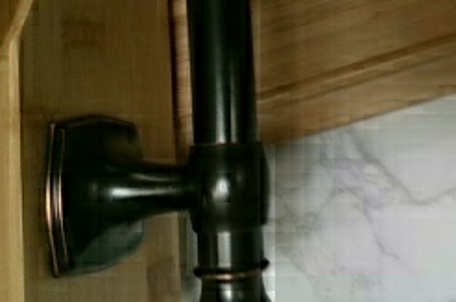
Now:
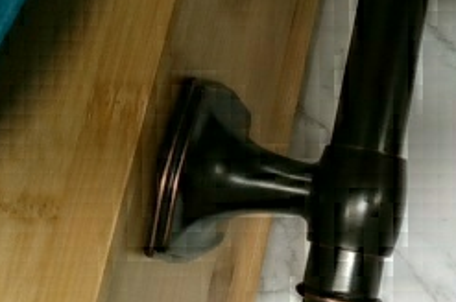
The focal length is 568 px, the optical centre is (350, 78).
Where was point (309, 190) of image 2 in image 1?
moved
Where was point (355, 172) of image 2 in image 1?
moved
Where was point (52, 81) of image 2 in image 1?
out of view
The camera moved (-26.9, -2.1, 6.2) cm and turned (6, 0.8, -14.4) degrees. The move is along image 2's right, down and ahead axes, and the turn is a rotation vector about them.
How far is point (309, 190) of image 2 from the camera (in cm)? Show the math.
In image 1: it moved, so can't triangulate
Depth by eye ≈ 13.9 cm
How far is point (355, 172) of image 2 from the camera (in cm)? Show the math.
In image 1: it moved, so can't triangulate
Depth by eye ≈ 13.3 cm
